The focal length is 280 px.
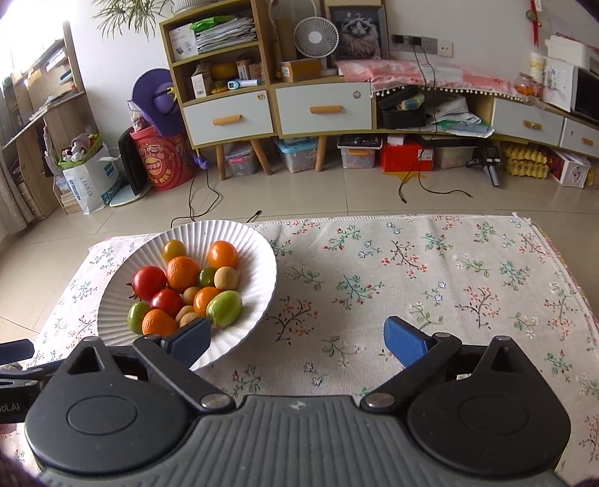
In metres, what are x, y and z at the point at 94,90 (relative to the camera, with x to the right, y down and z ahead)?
(-1.144, -0.929, 1.051)

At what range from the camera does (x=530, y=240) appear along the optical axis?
27.8 centimetres

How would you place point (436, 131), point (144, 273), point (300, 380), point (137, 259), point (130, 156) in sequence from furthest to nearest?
1. point (130, 156)
2. point (436, 131)
3. point (137, 259)
4. point (144, 273)
5. point (300, 380)

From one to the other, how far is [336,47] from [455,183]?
71.3 cm

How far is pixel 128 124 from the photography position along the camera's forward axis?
1.216m

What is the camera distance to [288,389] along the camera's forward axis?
208mm

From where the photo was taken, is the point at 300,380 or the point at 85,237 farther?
the point at 85,237

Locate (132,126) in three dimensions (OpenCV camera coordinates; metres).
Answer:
(-0.840, -0.653, 1.132)

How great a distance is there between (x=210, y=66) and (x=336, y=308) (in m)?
1.125

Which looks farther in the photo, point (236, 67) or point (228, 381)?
point (236, 67)

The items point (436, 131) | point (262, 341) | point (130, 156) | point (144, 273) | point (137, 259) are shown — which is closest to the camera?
point (262, 341)

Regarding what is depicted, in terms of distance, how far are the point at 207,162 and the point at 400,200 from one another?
77.0cm

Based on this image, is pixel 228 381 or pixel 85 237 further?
pixel 85 237

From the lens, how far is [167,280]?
0.897 ft

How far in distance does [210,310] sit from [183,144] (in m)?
1.211

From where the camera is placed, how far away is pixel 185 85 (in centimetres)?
91.3

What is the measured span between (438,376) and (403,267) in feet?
0.777

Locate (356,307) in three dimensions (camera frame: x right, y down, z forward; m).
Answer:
(0.057, 0.051, 0.263)

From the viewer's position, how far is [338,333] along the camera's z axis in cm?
24.5

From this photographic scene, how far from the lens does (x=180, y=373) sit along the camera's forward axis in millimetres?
65

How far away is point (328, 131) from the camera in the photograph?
98.8 cm

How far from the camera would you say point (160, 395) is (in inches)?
2.10

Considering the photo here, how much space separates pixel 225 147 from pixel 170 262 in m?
0.992
